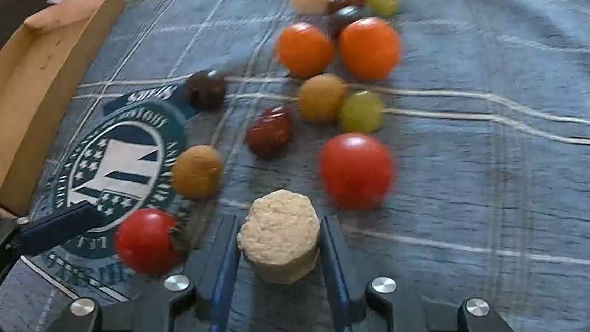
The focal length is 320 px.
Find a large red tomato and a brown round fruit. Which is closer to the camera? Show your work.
Large red tomato: at (357, 165), depth ≈ 12.5 cm
Brown round fruit: at (197, 170), depth ≈ 15.1 cm
Depths: 12.5 < 15.1
Closer: large red tomato
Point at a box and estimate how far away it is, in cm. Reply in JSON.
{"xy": [23, 103], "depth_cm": 27.3}
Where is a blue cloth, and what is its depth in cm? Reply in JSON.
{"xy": [539, 91], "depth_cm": 14.2}
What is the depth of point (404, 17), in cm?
20.3
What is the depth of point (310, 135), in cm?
16.7
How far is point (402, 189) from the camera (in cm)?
13.8
